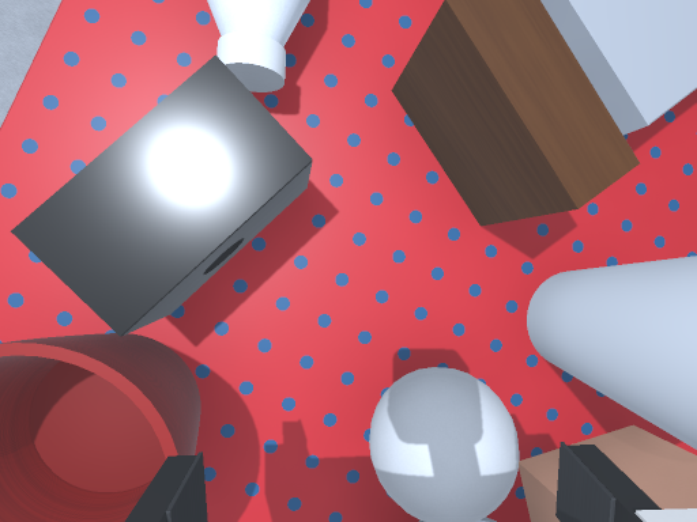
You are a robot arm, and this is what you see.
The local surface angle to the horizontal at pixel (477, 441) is 23°.
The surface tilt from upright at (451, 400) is 38°.
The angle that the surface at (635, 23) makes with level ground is 0°.
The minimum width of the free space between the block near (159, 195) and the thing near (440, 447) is 10 cm.
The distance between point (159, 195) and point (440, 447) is 14 cm.
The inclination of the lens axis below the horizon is 82°.
